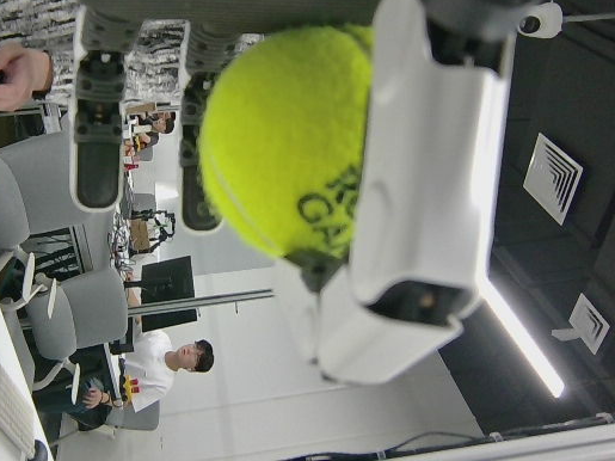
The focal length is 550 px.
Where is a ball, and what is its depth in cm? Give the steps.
Location: (282, 137)
Endpoints: (268, 253), (294, 29)
Size in the image = sqrt((294 - 268)^2 + (253 - 29)^2) = 226 px
True size ≈ 4.1 cm
Distance = focal length * true size / size in the image = 550 * 4.1 / 226 = 10.0 cm
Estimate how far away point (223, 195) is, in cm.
10.4
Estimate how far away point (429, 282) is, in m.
0.069
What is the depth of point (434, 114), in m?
0.067
